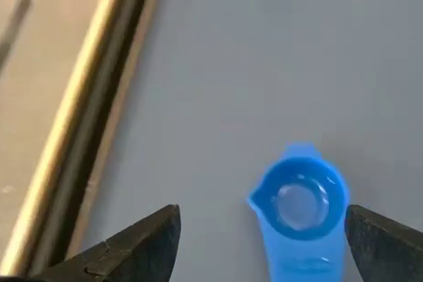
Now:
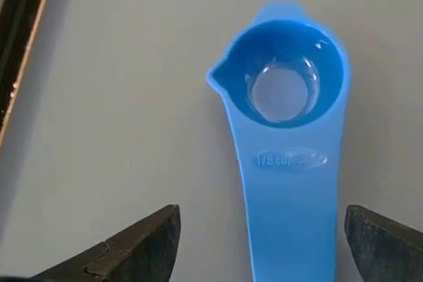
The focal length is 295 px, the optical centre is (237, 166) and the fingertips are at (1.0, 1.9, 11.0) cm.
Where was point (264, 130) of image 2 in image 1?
[289, 241]
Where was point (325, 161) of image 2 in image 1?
[333, 265]
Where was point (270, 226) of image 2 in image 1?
out of view
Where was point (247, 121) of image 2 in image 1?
[277, 235]
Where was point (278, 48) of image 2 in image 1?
[297, 175]
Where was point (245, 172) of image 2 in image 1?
[275, 272]
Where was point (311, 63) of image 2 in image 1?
[321, 187]
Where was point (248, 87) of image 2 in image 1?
[275, 205]
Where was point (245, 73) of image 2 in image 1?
[273, 195]
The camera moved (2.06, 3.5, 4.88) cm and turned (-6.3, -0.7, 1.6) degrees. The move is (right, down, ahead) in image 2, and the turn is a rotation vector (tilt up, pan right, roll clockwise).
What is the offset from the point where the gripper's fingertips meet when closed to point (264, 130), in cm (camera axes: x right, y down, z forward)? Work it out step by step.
Same point in image 1: (289, 241)
Lens distortion: small
Without the rotation = (289, 241) rotated by (6.3, 0.7, -1.6) degrees = (293, 206)
Disparity in y = 206 - 130 = 76 px
Pixels from centre = 206 - 166 = 40 px
Depth = (focal length * move down - pixels from centre * move ahead) / disparity = (295 * 3.5 - 40 * 4.88) / 76 = (1032.5 - 195.2) / 76 = 837.3 / 76 = 11.0 cm
Right of the camera = (x - centre x) * depth / focal length = (264 - 237) * 11.0 / 295 = 1.0 cm
Down from the camera = (y - centre y) * depth / focal length = (130 - 166) * 11.0 / 295 = -1.3 cm
From the fingertips = (right, down, depth) - fingertips = (1.0, -1.3, 11.0) - (1.0, 1.9, 11.0) = (0.0, -3.2, 0.0) cm
Would closing now pinch that exact spot? no
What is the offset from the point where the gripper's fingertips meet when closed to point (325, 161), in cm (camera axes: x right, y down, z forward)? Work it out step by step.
Same point in image 1: (333, 265)
Lens distortion: small
Without the rotation = (333, 265) rotated by (6.3, 0.7, -1.6) degrees = (336, 228)
Disparity in y = 228 - 161 = 67 px
Pixels from centre = 228 - 166 = 62 px
Depth = (focal length * move down - pixels from centre * move ahead) / disparity = (295 * 3.5 - 62 * 4.88) / 67 = (1032.5 - 302.56) / 67 = 729.94 / 67 = 10.9 cm
Right of the camera = (x - centre x) * depth / focal length = (325 - 237) * 10.9 / 295 = 3.3 cm
Down from the camera = (y - centre y) * depth / focal length = (161 - 166) * 10.9 / 295 = -0.2 cm
From the fingertips = (right, down, depth) - fingertips = (3.3, -0.2, 10.9) - (1.0, 1.9, 11.0) = (2.3, -2.1, -0.1) cm
Would closing now pinch that exact spot? no
